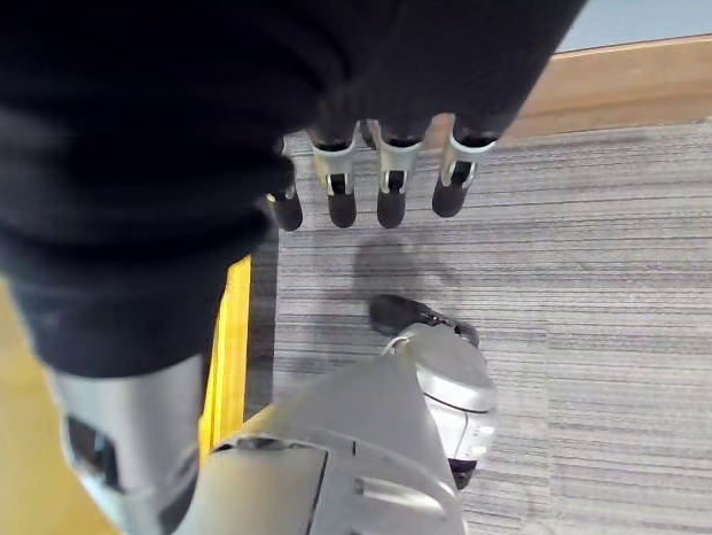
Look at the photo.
I need the actual distance from pixel (x=587, y=350) to pixel (x=493, y=13), not the on-screen one.
1. 117.0cm 2. 33.9cm 3. 63.0cm
Answer: 3
Checking: how far is pixel (x=571, y=419) from my camera right now?
1. 57.1cm 2. 216.0cm 3. 111.1cm 4. 419.9cm
Answer: 1
What distance is there between pixel (x=417, y=480) and pixel (x=627, y=173)?
1. 60.6cm 2. 32.5cm
Answer: 1
how about pixel (x=627, y=173), is it farther than 90cm from the camera
1. No 2. Yes
Answer: 1
Is it pixel (x=417, y=480) or pixel (x=587, y=350) that's closer to the camera?
1. pixel (x=417, y=480) 2. pixel (x=587, y=350)
Answer: 1
Determine whether pixel (x=493, y=13) is positioned farther from the camera than pixel (x=59, y=79).
1. Yes 2. No
Answer: 1
